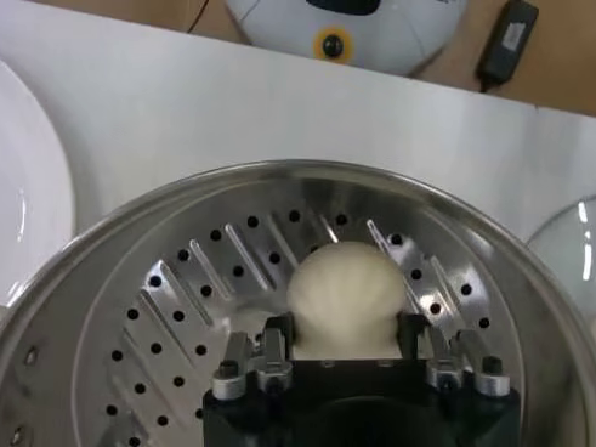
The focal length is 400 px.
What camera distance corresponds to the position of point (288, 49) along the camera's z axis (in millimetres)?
876

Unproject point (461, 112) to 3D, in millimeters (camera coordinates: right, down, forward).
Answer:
(158, -107, 376)

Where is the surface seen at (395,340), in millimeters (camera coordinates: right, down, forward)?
(54, 65, 216)

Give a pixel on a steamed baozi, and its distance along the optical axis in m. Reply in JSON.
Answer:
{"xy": [346, 300], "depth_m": 0.214}

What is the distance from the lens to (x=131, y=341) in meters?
0.25

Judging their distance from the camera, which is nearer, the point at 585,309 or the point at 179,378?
the point at 179,378

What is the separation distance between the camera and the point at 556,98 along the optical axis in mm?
1068

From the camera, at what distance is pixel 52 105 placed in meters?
0.38

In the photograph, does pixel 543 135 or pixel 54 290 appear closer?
pixel 54 290

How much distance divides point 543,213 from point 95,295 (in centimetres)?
39.5

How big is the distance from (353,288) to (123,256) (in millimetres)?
130

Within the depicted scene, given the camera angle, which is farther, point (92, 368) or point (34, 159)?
point (34, 159)

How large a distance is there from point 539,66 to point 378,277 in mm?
1147

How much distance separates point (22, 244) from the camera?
38.1cm

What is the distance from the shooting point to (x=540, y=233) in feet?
1.25

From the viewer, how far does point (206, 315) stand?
0.801 ft

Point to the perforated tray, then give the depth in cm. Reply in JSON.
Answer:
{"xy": [186, 304], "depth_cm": 24.4}

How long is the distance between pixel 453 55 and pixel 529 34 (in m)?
0.20

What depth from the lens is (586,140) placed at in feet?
1.24
